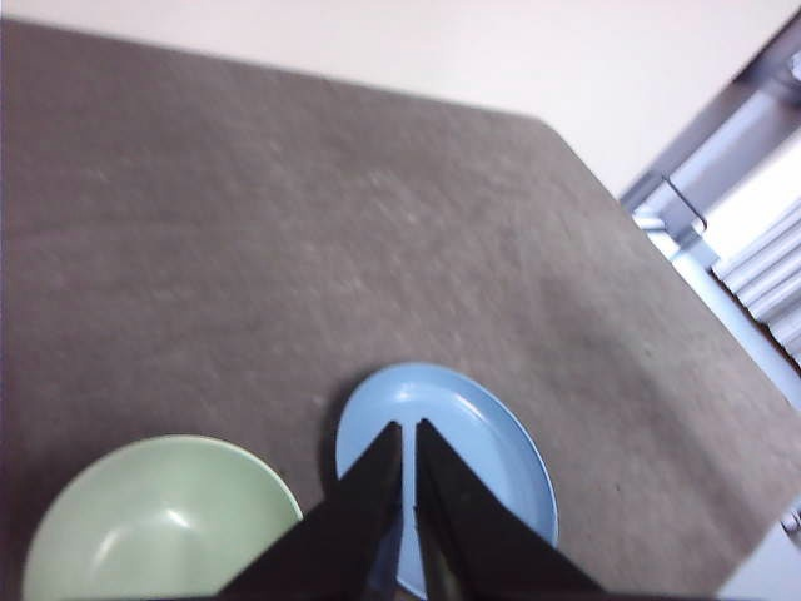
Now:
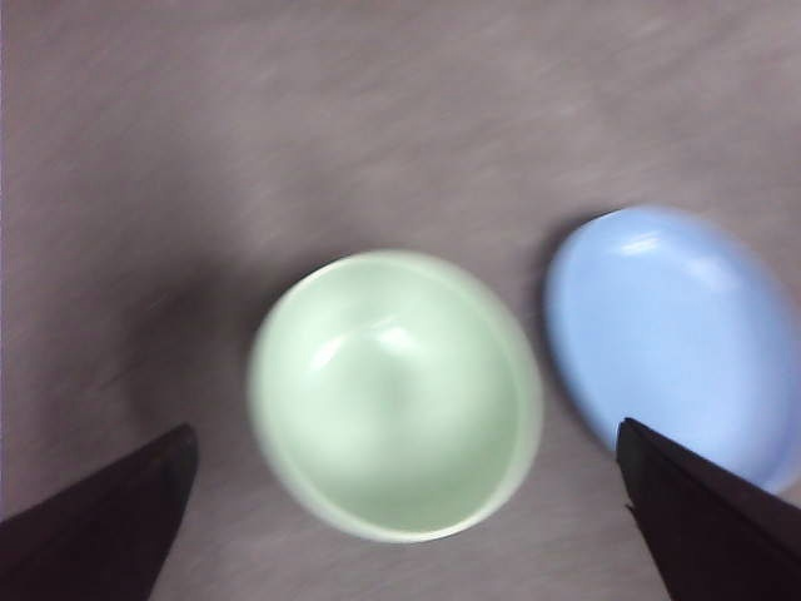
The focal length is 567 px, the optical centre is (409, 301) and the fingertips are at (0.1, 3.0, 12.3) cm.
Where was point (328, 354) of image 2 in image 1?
[113, 545]
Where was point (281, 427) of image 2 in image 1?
out of view
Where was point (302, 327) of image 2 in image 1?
[82, 520]
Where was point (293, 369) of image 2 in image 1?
[74, 567]
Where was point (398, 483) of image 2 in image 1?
out of view
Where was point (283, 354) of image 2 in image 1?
[62, 552]
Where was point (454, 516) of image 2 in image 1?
out of view
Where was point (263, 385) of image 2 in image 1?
[41, 586]
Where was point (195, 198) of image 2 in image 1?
out of view
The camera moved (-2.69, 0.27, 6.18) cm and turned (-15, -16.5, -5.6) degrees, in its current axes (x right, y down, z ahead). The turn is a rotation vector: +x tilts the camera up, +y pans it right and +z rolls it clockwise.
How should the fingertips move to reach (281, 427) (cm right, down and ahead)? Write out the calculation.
Match in image 1: out of view, so can't triangulate
Estimated depth ≈ 26.2 cm
Right of the camera = (x − centre x) × depth ÷ focal length = (281 − 409) × 26.2 ÷ 567 = -5.9 cm
Down from the camera = (y − centre y) × depth ÷ focal length = (427 − 301) × 26.2 ÷ 567 = 5.8 cm
Offset = (right, down, depth) − fingertips = (-5.9, 5.8, 26.2) − (0.1, 3.0, 12.3) = (-6.0, 2.8, 13.9) cm
Would the fingertips close on that exact spot? no
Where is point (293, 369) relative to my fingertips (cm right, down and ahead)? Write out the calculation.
Match in image 1: (74, 567)
Lens distortion: small
Without the rotation = (74, 567) rotated by (15, 16.5, 5.6) degrees = (269, 363)
Shift in x = 269 − 293 = -24 px
Pixels from centre = 269 − 409 = -140 px
Depth = (focal length × move right − pixels from centre × move ahead) ÷ shift = (567 × (-2.69) − (-140) × 6.18) ÷ (-24) = (-1525.23 − (-865.2)) ÷ (-24) = -660.03 ÷ (-24) = 27.5 cm
Right of the camera = (x − centre x) × depth ÷ focal length = (293 − 409) × 27.5 ÷ 567 = -5.6 cm
Down from the camera = (y − centre y) × depth ÷ focal length = (369 − 301) × 27.5 ÷ 567 = 3.3 cm
Offset = (right, down, depth) − fingertips = (-5.6, 3.3, 27.5) − (0.1, 3.0, 12.3) = (-5.7, 0.3, 15.2) cm
Would the fingertips close on that exact spot? no
